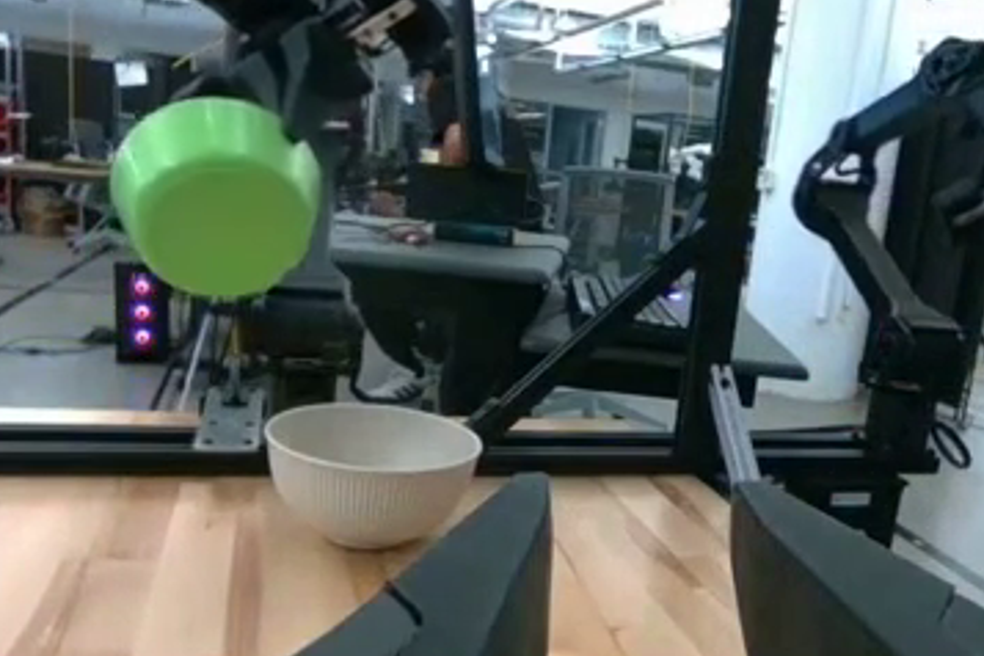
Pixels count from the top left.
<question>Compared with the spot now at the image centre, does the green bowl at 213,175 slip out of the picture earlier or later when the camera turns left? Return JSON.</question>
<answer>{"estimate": "later"}</answer>
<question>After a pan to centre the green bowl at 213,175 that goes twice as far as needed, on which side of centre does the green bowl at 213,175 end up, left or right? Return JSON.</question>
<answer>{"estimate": "right"}</answer>
